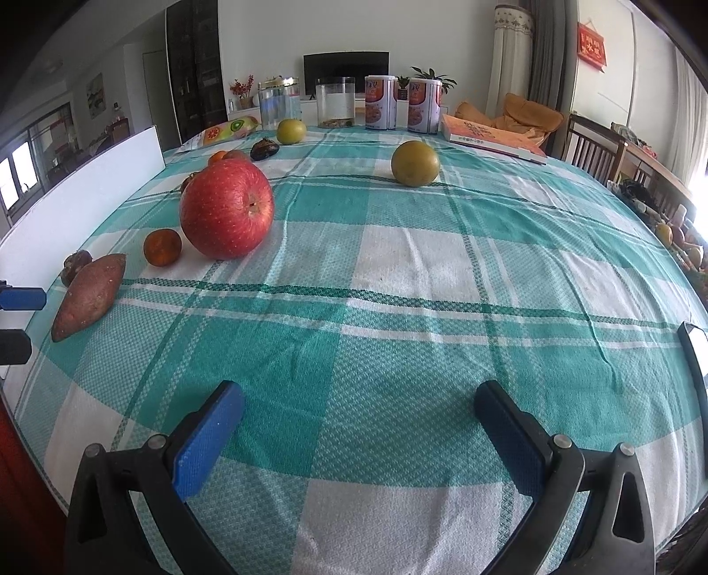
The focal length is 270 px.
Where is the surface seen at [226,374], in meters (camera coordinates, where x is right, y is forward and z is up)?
(-0.062, 0.114, -0.033)

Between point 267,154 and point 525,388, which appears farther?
point 267,154

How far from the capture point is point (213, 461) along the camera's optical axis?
0.07 metres

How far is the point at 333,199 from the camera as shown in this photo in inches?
9.14

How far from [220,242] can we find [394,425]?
0.452 feet

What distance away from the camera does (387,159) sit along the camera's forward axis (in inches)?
12.54

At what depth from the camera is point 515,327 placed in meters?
0.13

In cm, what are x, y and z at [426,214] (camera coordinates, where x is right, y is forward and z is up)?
(5.7, 21.4, 7.5)

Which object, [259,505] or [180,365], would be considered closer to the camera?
[259,505]

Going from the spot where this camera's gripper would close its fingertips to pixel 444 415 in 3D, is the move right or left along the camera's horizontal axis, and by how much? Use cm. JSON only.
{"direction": "right", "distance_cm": 3.4}

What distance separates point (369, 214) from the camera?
0.21 meters

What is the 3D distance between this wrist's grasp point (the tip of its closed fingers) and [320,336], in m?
0.03

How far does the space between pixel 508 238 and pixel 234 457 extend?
9.18 inches

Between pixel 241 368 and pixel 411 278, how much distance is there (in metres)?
0.11

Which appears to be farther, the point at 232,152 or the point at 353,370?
the point at 232,152

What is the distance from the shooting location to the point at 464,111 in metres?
1.49

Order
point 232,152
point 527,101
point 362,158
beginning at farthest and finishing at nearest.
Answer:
point 527,101
point 362,158
point 232,152

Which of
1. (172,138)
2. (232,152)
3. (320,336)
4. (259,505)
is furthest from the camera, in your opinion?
(172,138)

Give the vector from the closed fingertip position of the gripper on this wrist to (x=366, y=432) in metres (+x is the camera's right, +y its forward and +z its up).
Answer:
(0.002, -0.031, -0.014)

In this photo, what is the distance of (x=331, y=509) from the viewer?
7.7cm

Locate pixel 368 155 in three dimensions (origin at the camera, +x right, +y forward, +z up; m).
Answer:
(0.014, 0.330, 0.201)

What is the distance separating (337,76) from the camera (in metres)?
2.03

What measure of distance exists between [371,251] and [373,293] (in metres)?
0.04

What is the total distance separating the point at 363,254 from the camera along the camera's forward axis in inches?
6.85

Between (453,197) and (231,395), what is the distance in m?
0.25

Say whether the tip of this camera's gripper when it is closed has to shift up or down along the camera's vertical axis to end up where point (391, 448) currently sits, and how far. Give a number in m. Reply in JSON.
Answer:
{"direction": "down", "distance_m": 0.019}

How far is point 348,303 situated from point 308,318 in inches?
0.90
